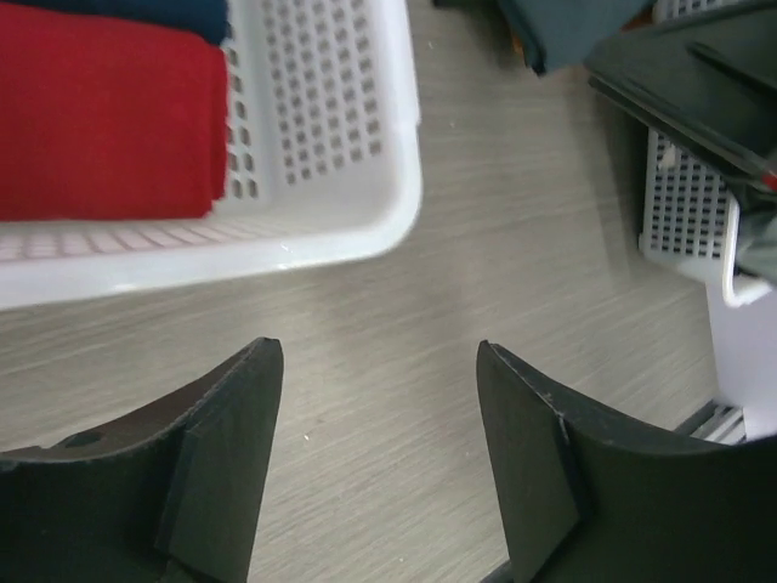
Q1. how far left-right is the cloth at (114, 103) relative to the hand
A1. Left: 11.2 centimeters.

Q2. How far should the end effector advance along its axis to be level with the cloth at (114, 103)?
A2. About 10.8 centimeters.

